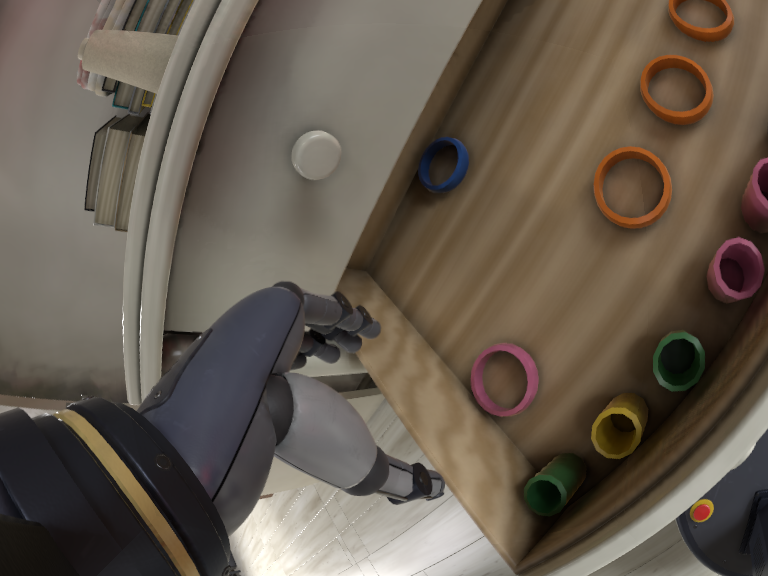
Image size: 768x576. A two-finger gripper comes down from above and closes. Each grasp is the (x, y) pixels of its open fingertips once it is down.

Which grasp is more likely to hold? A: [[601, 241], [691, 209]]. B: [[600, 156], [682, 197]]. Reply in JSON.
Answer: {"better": "B", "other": "slips"}

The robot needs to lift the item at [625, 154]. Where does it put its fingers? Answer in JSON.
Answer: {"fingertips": [[590, 206], [675, 172]]}

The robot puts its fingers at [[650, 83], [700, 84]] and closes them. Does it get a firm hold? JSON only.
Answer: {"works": false, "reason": "too_narrow"}

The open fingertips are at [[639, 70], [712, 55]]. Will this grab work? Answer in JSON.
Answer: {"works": false, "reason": "slips"}

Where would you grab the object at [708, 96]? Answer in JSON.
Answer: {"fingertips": [[634, 92], [720, 93]]}

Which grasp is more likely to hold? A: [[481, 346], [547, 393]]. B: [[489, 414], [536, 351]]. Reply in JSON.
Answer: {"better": "A", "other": "blocked"}

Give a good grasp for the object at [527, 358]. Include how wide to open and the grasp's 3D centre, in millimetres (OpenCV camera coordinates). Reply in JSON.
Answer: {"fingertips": [[489, 341], [538, 407]], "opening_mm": 86, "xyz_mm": [129, 85, 311]}

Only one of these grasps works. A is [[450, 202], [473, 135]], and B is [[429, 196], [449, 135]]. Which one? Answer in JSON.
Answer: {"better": "B", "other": "slips"}

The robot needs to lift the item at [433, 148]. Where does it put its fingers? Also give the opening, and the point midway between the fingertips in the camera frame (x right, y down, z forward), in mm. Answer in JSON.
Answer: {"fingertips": [[429, 197], [462, 135]], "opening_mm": 90, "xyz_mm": [78, -153, 401]}

